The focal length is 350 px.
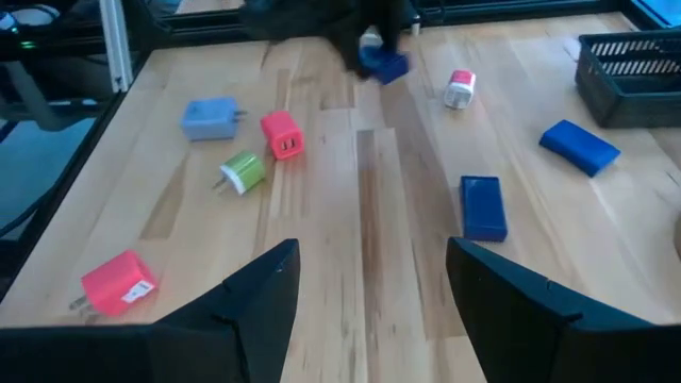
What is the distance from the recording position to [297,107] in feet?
1.414

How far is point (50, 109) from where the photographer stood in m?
1.036

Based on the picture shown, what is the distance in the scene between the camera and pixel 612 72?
0.411 m

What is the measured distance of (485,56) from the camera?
1.545 ft

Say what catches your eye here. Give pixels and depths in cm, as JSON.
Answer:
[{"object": "green plug", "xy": [243, 170], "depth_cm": 33.7}, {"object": "pink plug", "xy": [281, 135], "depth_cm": 35.6}]

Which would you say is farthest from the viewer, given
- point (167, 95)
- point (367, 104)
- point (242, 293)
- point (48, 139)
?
point (48, 139)

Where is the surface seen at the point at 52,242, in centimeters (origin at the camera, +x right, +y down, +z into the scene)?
(-28.6, 4.7, 33.2)

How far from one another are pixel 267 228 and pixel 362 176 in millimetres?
108

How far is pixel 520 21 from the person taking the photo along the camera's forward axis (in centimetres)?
52.1

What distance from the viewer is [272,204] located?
13.42 inches

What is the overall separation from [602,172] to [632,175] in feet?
0.086

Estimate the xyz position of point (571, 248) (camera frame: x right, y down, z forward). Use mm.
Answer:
(191, 46, 289)

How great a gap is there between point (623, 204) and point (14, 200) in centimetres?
209.7

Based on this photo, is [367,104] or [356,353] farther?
[367,104]

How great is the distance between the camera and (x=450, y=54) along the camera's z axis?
0.479m

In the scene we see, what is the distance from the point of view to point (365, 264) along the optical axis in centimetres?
29.5

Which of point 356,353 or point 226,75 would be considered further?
point 226,75
